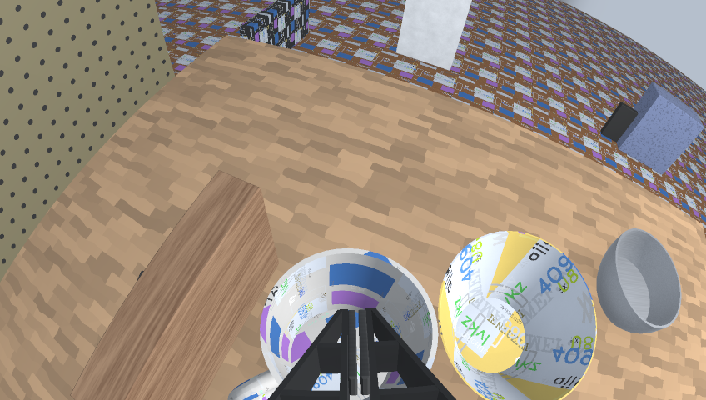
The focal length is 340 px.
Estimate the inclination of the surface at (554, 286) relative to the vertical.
29°.
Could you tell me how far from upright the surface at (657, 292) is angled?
21°.
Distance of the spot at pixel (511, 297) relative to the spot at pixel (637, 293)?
17.4 centimeters.
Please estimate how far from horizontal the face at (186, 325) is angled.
90°.
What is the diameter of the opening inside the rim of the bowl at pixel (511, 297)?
12.6 centimeters.
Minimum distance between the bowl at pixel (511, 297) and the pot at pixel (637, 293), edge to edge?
6.1 centimeters.
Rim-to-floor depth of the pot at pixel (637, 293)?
4.0 centimeters.
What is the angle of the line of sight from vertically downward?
35°.
